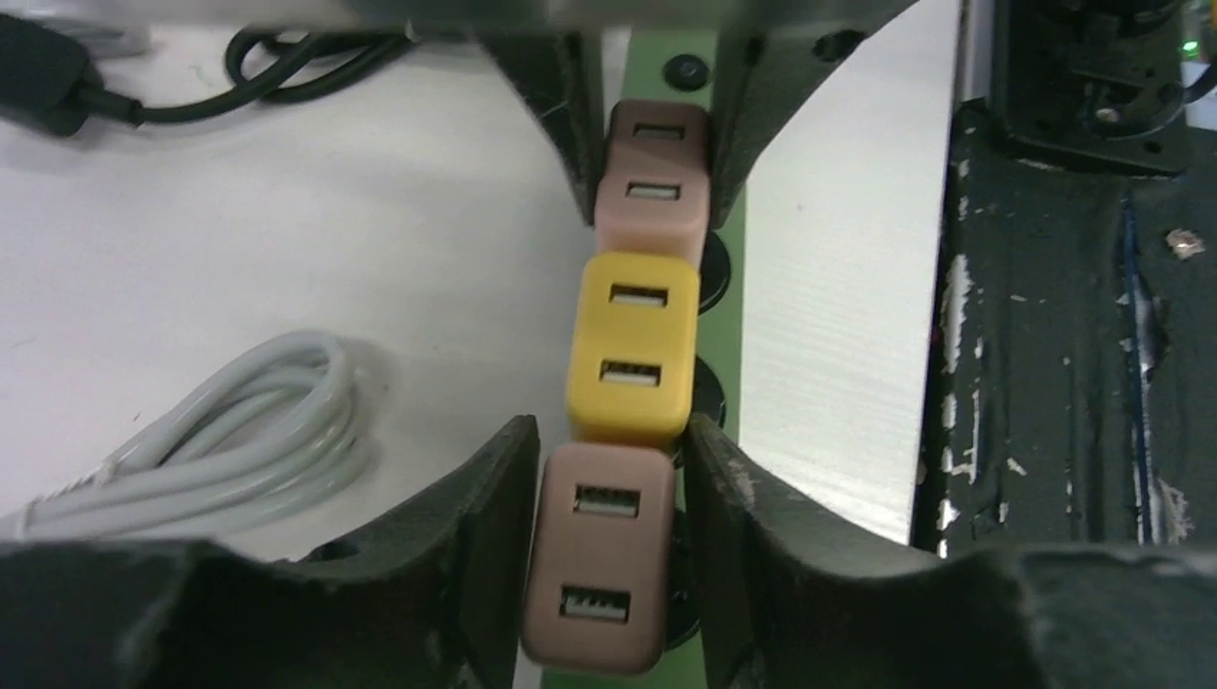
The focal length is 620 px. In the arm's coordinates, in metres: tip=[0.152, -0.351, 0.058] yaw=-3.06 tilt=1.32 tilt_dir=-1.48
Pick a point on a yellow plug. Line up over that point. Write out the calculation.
Yellow plug: at (636, 323)
Spot straight below the gripper: (610, 424)
Offset right in the picture: about 0.007 m
Offset up in the picture: about 0.013 m
Picture right, in the arm's axes = (cos(yaw), sin(yaw)) = (cos(-3.06), sin(-3.06)) = (-0.997, -0.082)
Picture up, in the arm's axes = (-sin(yaw), cos(yaw)) = (0.082, -0.997)
Move = offset right * picture right + offset up * picture up = 0.007 * (-0.997, -0.082) + 0.013 * (0.082, -0.997) = (-0.006, -0.014) m
New position = tip + move = (0.152, -0.351) + (-0.006, -0.014) = (0.146, -0.365) m
Distance to move = sqrt((-0.006)^2 + (-0.014)^2) = 0.015 m
Lined up before moving (within 0.02 m)? 0.015 < 0.02, so yes
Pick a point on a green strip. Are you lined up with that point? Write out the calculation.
Green strip: at (656, 46)
Spot straight below the gripper: (610, 424)
Offset right in the picture: about 0.016 m
Offset up in the picture: about 0.149 m
Picture right, in the arm's axes = (cos(yaw), sin(yaw)) = (cos(-3.06), sin(-3.06)) = (-0.997, -0.082)
Picture up, in the arm's axes = (-sin(yaw), cos(yaw)) = (0.082, -0.997)
Move = offset right * picture right + offset up * picture up = 0.016 * (-0.997, -0.082) + 0.149 * (0.082, -0.997) = (-0.004, -0.150) m
New position = tip + move = (0.152, -0.351) + (-0.004, -0.150) = (0.148, -0.501) m
Distance to move = sqrt((-0.004)^2 + (-0.150)^2) = 0.150 m
Lined up (within 0.02 m)? 0.150 >= 0.02, so no
